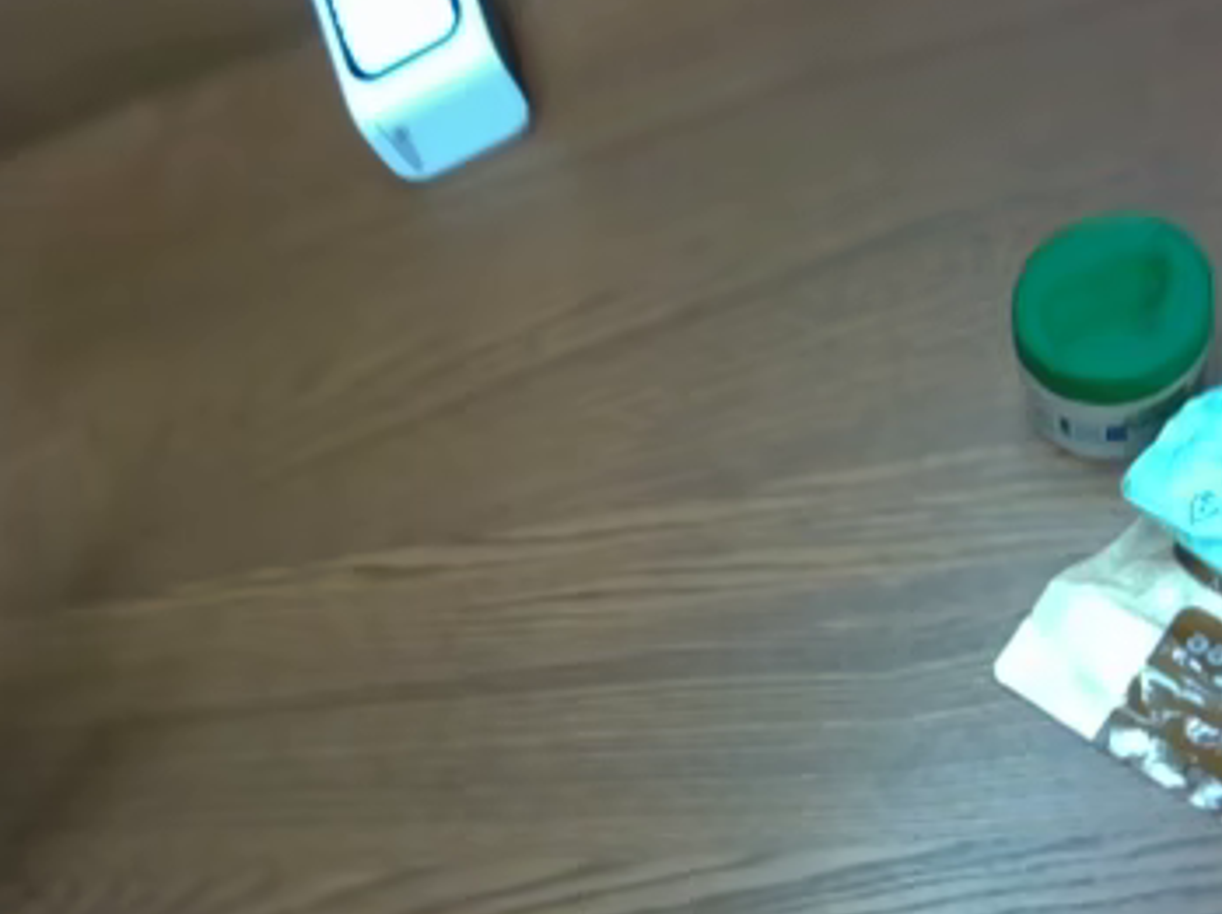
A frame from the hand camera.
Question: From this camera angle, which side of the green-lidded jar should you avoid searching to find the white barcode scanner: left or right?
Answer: right

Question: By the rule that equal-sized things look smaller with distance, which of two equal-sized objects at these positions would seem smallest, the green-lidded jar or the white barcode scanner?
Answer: the white barcode scanner

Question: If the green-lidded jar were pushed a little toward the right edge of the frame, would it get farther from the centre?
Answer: yes

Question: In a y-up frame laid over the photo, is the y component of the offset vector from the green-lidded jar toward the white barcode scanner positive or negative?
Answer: positive

